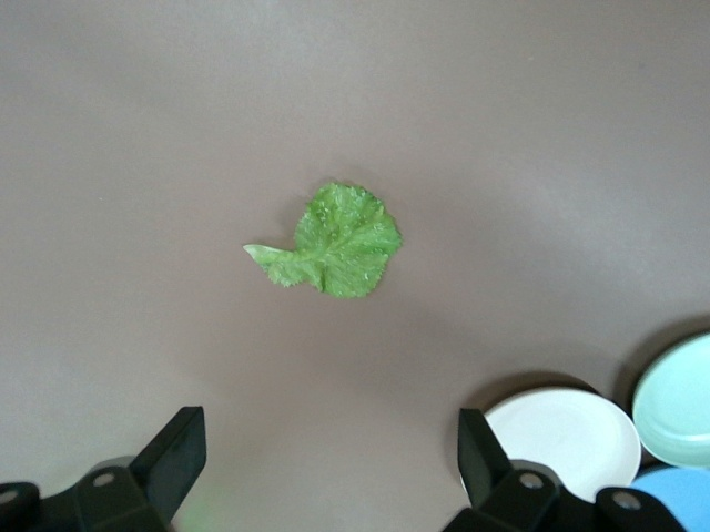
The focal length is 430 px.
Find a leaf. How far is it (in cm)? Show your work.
Pixel: (348, 237)
Opposite edges: (285, 285), (386, 209)
Apparent size = sqrt((386 - 285)^2 + (285 - 209)^2) = 126 px
Actual size: about 14.6 cm
Distance = focal length * actual size / apparent size = 430 * 14.6 / 126 = 49.8 cm
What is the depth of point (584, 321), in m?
0.506
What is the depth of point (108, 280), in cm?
50.9
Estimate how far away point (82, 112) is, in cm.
44.3
